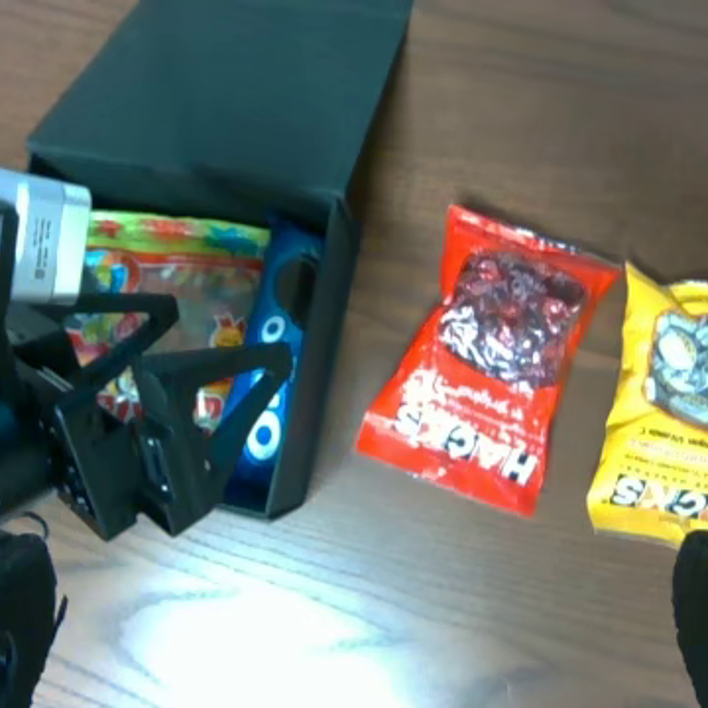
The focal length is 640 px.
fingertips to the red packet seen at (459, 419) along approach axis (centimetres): 26.2
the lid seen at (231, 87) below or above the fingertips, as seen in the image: above
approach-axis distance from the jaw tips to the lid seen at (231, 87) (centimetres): 36.7
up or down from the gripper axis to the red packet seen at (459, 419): down
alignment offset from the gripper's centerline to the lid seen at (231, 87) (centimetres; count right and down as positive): (-8.1, -5.5)
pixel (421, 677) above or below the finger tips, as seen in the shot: below
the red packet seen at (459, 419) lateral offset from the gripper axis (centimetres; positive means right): +6.1
